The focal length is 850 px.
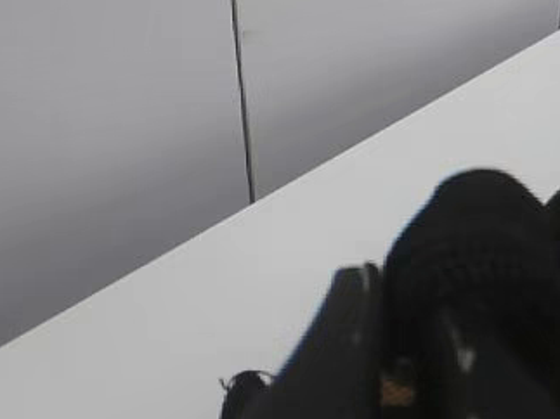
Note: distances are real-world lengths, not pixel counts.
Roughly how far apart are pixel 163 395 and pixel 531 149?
32.6 centimetres

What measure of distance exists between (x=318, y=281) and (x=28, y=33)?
23.3cm

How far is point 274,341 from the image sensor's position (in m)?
0.460

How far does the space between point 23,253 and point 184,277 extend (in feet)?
0.485

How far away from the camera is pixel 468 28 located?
0.855m

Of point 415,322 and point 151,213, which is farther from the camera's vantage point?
point 151,213

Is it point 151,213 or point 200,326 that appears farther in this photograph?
point 151,213

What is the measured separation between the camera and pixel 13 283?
2.002 feet

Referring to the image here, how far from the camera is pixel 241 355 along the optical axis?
457mm

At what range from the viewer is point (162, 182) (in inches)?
26.06

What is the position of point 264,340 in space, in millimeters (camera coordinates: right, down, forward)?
(-7, 68, 463)

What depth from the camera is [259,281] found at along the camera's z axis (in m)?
0.504

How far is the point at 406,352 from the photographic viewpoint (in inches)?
4.15

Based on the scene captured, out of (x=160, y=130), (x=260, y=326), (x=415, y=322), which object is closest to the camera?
(x=415, y=322)

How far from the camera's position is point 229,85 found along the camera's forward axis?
2.186 ft

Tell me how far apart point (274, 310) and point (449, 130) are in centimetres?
23.5

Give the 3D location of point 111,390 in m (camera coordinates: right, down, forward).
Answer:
(-0.081, 0.087, 0.448)

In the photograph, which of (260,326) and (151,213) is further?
(151,213)

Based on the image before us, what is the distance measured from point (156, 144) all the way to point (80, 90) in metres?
0.082

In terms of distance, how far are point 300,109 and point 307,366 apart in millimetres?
650

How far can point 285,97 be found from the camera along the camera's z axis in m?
0.715

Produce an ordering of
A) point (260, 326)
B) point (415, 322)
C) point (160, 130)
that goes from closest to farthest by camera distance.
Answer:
point (415, 322) → point (260, 326) → point (160, 130)

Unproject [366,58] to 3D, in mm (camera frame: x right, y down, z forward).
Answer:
(78, -138, 766)
